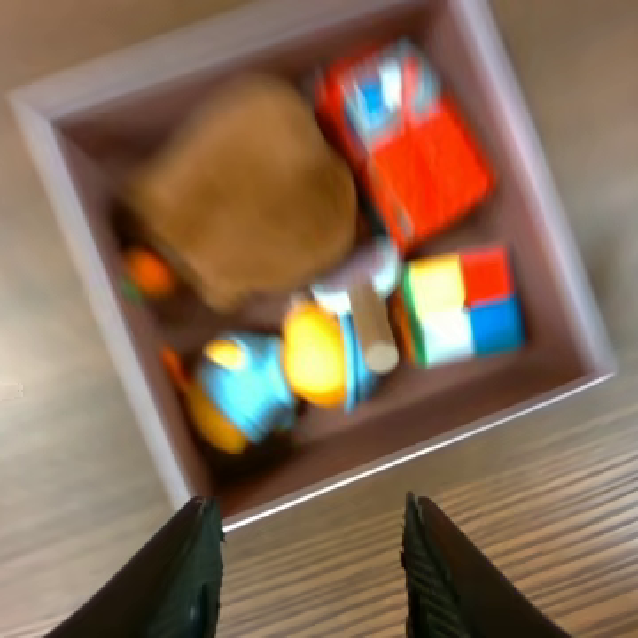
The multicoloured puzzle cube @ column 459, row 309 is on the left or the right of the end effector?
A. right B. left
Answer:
A. right
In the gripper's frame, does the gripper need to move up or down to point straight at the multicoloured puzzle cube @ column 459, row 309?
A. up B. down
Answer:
B. down
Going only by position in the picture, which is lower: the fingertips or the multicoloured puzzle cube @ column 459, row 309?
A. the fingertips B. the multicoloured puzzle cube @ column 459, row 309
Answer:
A. the fingertips
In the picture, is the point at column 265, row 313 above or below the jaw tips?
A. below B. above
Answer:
B. above
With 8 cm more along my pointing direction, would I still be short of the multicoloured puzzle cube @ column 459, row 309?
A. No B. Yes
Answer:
B. Yes
